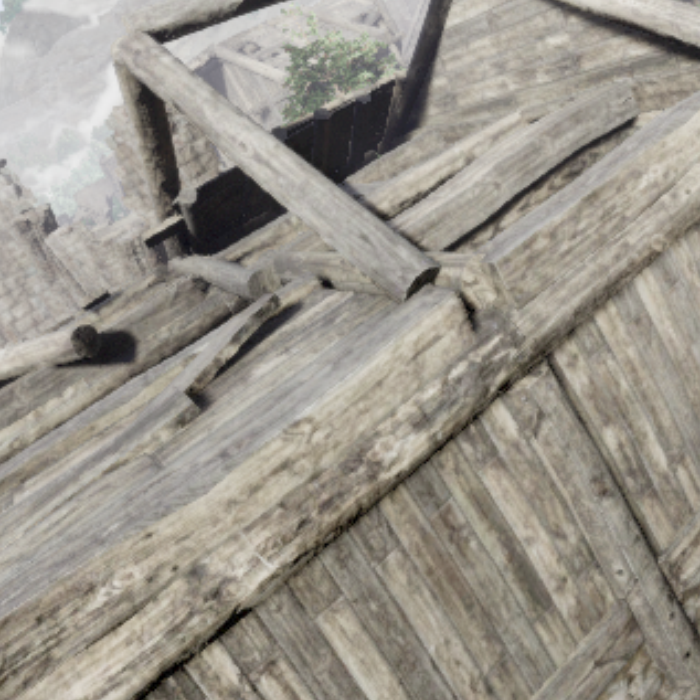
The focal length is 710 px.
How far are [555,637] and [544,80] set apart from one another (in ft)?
23.6

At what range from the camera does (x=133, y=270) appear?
18.5 meters

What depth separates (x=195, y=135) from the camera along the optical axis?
1407 centimetres

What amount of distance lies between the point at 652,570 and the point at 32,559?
14.5ft

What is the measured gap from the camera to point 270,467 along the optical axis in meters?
4.42

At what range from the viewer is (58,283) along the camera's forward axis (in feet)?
81.5

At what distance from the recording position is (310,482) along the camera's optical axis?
4513mm

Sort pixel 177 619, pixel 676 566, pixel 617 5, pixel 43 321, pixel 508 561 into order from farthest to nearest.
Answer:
pixel 43 321 → pixel 617 5 → pixel 676 566 → pixel 508 561 → pixel 177 619

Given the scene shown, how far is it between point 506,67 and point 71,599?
874 centimetres

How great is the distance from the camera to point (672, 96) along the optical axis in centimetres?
750

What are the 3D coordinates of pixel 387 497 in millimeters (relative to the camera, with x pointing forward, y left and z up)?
(4793, -270, -961)

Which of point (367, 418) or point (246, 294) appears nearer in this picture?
point (367, 418)

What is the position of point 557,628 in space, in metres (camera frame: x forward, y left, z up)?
(5.40, -1.59, -2.09)

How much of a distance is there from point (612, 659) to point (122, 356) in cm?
741

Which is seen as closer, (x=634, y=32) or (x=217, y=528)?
(x=217, y=528)

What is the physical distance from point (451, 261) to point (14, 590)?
11.0 ft

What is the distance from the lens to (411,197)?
9.38m

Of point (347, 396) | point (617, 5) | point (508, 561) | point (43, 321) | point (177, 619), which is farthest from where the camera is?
point (43, 321)

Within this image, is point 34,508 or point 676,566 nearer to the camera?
point 34,508

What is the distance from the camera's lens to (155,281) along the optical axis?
12.8 meters

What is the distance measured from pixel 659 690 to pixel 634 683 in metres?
0.31

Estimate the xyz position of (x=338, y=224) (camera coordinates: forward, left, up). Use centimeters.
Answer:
(569, 7, 103)

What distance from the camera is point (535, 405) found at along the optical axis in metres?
5.06
